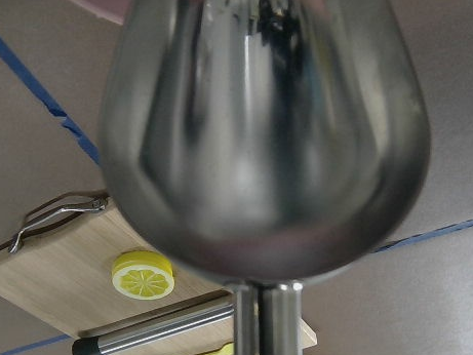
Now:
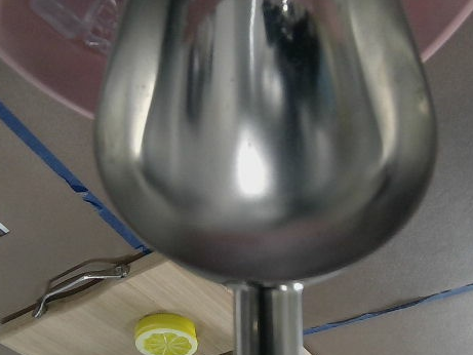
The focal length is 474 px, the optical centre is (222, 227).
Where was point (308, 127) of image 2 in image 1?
moved
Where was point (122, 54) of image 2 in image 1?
moved
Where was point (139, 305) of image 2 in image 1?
[116, 241]
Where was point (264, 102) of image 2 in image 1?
moved
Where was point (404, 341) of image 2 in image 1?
[375, 288]
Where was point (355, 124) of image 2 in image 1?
moved
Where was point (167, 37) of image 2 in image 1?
moved
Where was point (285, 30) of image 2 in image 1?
moved
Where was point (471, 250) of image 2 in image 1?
[442, 193]
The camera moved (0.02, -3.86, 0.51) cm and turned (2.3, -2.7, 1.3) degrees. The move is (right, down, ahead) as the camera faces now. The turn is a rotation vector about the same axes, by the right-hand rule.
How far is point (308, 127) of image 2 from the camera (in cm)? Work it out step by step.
Same point in image 1: it moved, so can't triangulate
Estimated depth ≈ 11.0 cm
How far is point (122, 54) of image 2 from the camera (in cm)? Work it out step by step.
Same point in image 1: it moved, so can't triangulate
Estimated depth ≈ 12.0 cm
